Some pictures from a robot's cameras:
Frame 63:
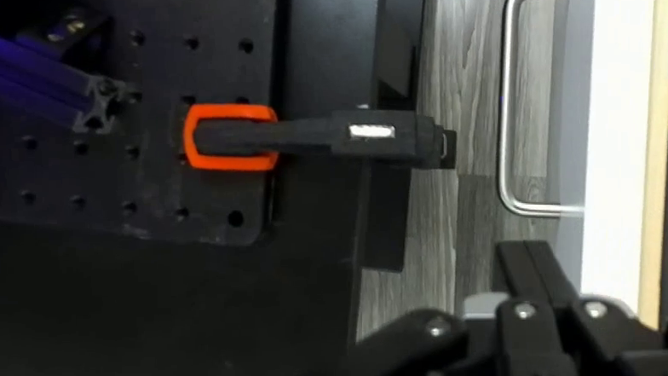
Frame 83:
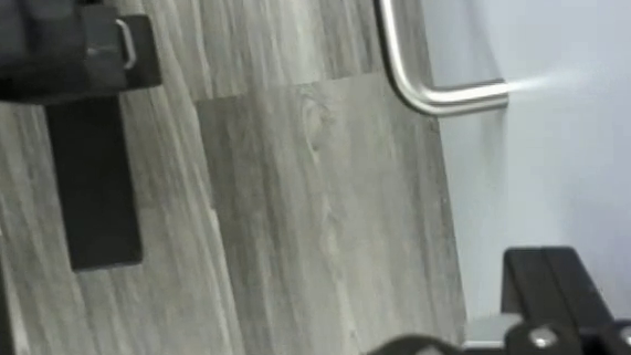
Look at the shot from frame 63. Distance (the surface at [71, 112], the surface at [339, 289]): 0.14m
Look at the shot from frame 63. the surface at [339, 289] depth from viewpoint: 0.29m
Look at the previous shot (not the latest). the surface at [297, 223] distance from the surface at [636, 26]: 0.16m
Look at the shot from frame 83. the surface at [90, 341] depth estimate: 0.92m
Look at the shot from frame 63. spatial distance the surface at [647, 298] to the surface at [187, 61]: 0.22m
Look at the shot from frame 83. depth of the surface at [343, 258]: 0.93m
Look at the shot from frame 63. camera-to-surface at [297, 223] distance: 0.29m
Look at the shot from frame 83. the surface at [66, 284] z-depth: 0.91m
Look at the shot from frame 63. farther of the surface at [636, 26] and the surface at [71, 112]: the surface at [71, 112]
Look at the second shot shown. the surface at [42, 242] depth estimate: 0.90m
